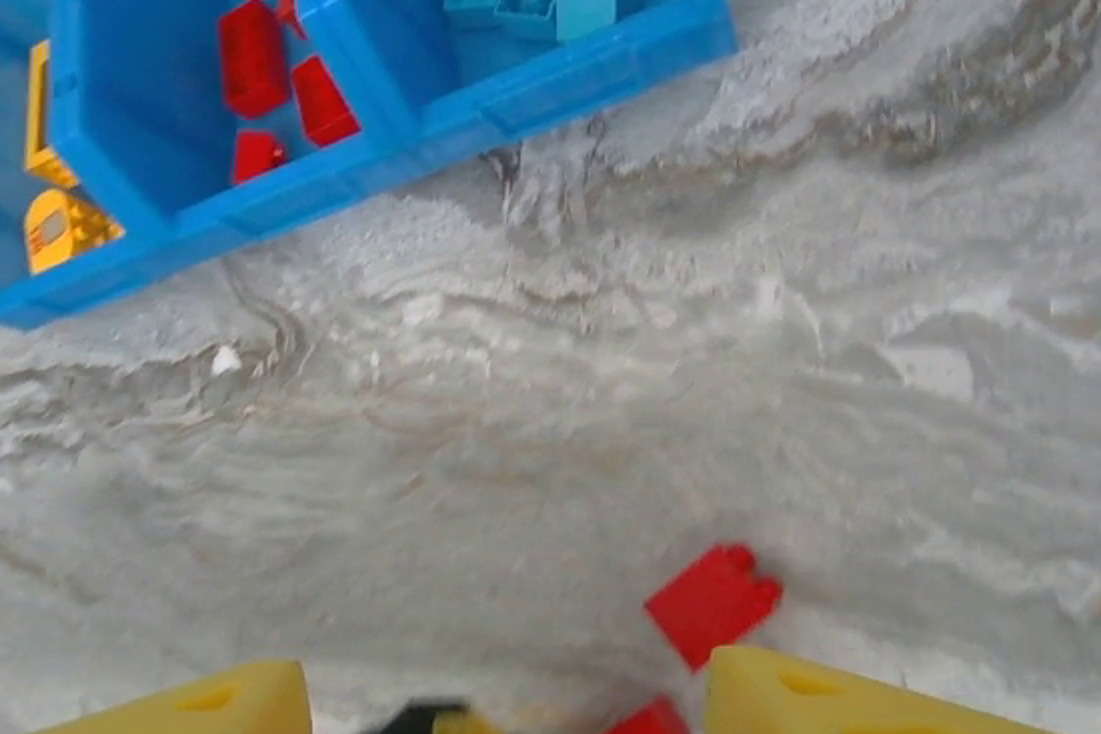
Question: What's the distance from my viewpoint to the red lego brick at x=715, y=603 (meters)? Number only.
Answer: 0.290

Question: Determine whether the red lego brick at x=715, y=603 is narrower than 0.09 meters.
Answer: yes

